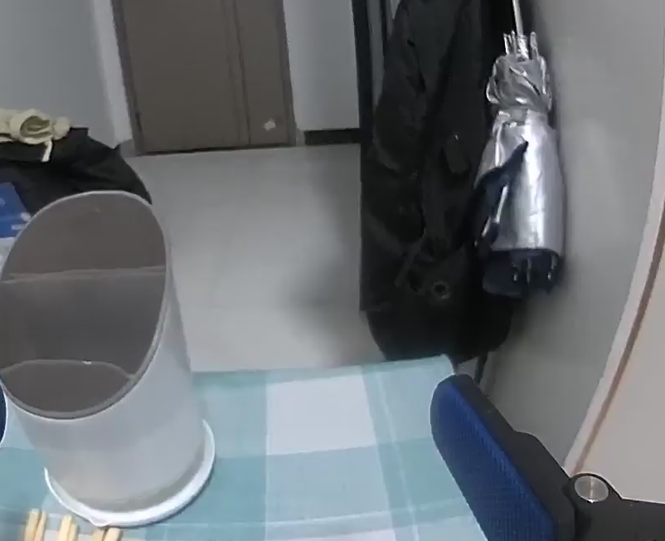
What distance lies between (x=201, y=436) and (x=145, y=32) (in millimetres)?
2438

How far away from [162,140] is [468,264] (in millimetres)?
2360

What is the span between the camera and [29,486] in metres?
0.283

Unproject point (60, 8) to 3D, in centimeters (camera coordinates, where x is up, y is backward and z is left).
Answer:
(111.8, -173.8, 111.4)

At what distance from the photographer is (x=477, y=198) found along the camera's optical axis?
438mm

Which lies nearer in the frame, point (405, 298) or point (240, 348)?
point (405, 298)

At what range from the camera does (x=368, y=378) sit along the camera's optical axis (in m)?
0.396

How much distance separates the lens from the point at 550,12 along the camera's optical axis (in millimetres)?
391

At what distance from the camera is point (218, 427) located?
0.352m

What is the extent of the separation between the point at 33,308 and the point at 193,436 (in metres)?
0.123

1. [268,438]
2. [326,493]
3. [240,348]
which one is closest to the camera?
[326,493]

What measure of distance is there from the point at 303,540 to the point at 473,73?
0.393 meters

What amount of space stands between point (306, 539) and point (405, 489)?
0.069 metres

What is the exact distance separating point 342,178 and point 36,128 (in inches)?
47.95

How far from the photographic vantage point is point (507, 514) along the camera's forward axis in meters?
0.078

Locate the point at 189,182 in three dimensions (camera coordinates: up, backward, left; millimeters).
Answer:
(377, -2101, 607)

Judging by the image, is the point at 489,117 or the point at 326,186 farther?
the point at 326,186

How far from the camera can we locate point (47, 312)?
26.1cm

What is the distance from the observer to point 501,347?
601 mm

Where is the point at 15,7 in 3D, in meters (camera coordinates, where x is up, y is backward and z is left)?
(0.954, -1.398, 1.106)

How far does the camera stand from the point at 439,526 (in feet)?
0.897

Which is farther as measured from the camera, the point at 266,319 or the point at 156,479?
the point at 266,319

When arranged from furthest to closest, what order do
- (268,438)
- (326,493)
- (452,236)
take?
(452,236), (268,438), (326,493)
